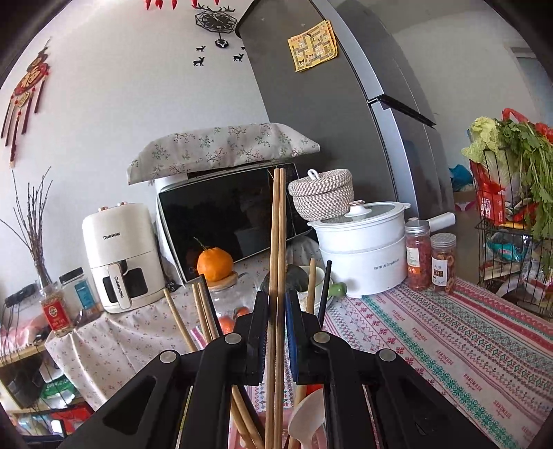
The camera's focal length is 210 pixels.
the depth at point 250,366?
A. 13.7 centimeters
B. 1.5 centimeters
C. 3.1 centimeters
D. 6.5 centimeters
D.
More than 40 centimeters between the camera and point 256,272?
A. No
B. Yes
B.
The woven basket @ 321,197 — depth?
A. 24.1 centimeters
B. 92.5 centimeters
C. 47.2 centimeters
C.
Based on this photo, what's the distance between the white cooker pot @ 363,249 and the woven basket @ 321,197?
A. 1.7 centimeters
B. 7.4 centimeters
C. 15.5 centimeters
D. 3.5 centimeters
C.
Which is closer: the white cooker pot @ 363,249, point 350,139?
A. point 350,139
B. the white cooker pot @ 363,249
B.
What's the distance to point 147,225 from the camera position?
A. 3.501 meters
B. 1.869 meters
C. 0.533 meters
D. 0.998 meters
C.
